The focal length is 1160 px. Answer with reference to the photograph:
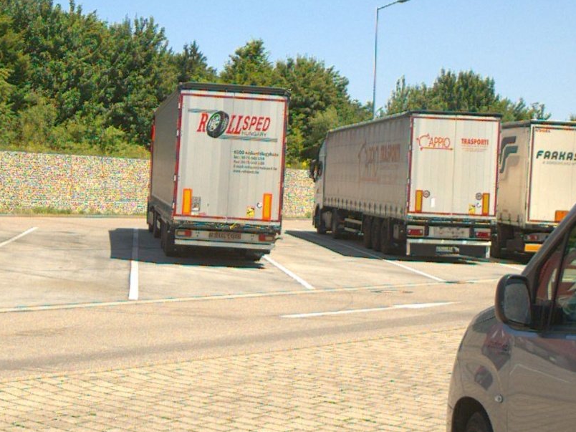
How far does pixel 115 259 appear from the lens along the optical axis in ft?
88.7

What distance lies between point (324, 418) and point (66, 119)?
1968 inches

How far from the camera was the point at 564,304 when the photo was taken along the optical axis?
4840 millimetres

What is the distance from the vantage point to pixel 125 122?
5924cm

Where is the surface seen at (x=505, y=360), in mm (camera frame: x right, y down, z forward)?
(941, 598, 5189)

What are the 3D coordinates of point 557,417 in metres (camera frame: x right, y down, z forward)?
(1.02, 0.74, 4.57)

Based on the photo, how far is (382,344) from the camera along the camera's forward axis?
39.3ft

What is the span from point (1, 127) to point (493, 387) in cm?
4919

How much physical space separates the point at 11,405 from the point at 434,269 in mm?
22664

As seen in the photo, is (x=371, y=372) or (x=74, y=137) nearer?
(x=371, y=372)

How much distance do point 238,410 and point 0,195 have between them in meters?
42.7

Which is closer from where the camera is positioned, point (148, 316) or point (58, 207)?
point (148, 316)

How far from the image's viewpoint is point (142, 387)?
8764mm

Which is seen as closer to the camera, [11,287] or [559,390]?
[559,390]

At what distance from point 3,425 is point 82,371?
6.92 ft

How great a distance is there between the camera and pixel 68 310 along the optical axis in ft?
54.3

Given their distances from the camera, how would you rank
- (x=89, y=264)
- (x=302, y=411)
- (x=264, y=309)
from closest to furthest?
(x=302, y=411)
(x=264, y=309)
(x=89, y=264)

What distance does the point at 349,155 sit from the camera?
136 feet

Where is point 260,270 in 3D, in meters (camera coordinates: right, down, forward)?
(-0.64, 1.18, 26.51)

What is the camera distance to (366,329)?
1449 cm

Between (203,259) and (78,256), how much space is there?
10.2 ft

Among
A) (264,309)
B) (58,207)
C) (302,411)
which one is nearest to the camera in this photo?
(302,411)

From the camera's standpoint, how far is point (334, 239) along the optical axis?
136 ft
